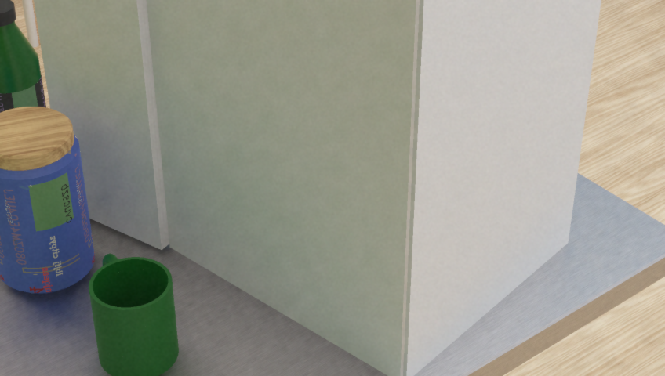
the point at 485,230 depth (from camera) (cm):
102.5
the mug located at 136,328 depth (from camera) (cm):
99.1
the point at 2,251 depth (from camera) (cm):
108.7
